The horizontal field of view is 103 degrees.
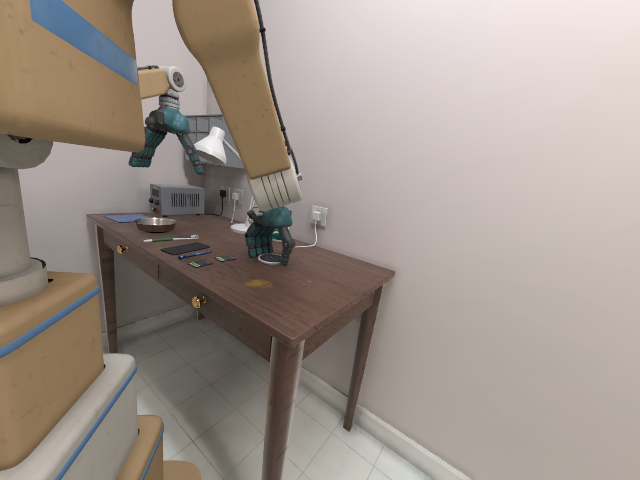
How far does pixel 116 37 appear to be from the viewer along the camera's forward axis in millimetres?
316

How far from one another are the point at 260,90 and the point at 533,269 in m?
0.857

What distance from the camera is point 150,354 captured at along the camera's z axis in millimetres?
1412

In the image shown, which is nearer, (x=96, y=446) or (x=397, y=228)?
(x=96, y=446)

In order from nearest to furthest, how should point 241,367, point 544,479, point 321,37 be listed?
point 544,479, point 321,37, point 241,367

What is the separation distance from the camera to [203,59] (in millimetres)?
349

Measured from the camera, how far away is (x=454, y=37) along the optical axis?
784 mm

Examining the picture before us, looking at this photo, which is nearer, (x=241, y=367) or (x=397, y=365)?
(x=397, y=365)

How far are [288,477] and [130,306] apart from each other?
1.220 m

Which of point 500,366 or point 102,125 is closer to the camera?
point 102,125

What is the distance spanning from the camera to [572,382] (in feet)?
2.374

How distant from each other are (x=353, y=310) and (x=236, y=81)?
2.257ft

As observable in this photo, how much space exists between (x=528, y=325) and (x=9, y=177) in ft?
3.805

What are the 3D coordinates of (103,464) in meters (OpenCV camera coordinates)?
(-0.372, 0.385, 0.437)

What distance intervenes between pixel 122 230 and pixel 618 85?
1600 millimetres

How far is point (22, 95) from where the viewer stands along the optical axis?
0.211 metres

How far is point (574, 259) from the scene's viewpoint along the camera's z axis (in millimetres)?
690

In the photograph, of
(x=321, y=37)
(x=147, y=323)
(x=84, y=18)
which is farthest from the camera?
(x=147, y=323)

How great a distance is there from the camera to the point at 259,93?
1.288 ft

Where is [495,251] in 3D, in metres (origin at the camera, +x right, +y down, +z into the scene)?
(0.545, 0.036, 0.791)

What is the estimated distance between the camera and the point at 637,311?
63.6 centimetres

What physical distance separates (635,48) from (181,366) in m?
2.000

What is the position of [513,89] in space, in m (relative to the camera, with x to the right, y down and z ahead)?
(0.547, -0.425, 0.719)
